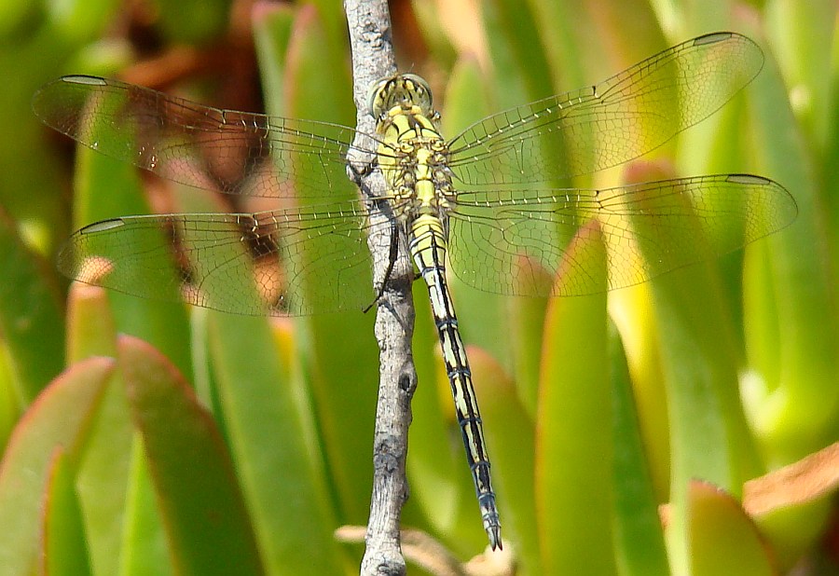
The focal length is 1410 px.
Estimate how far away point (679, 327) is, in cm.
10.6
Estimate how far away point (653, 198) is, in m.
0.112
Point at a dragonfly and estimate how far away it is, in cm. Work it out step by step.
Location: (430, 199)
Opposite edges: (66, 244), (782, 188)
Apparent size = √((782 - 66)² + (244 - 188)²) = 718 px
Physical size ≈ 6.1 cm
Depth = focal length × physical size / apparent size = 1410 × 6.1 / 718 = 12.0 cm
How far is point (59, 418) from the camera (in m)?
0.102
